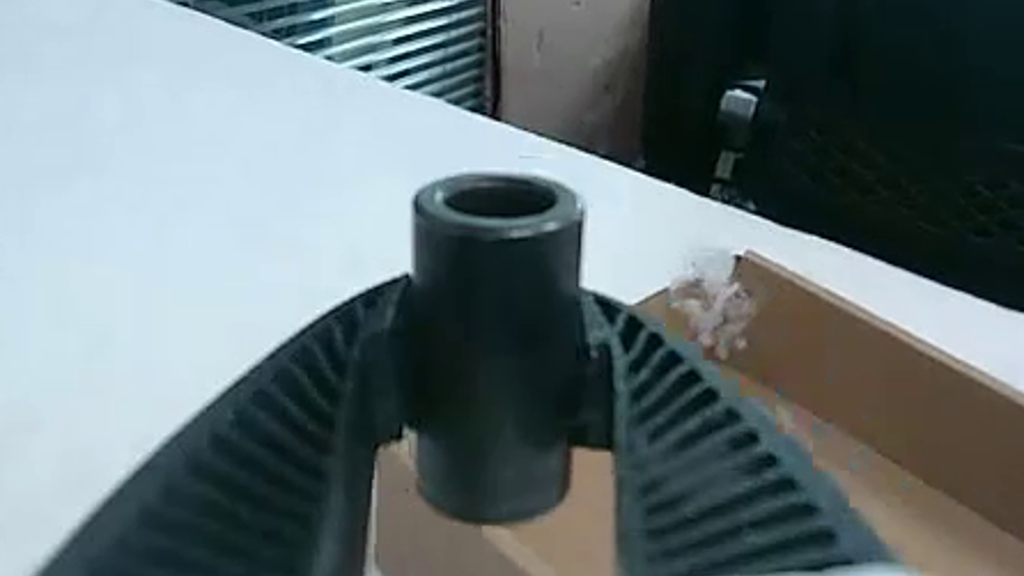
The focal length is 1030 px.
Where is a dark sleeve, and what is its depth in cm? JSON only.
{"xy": [499, 281], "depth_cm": 11.0}
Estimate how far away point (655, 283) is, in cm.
37.8
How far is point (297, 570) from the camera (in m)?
0.083
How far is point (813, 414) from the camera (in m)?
0.305
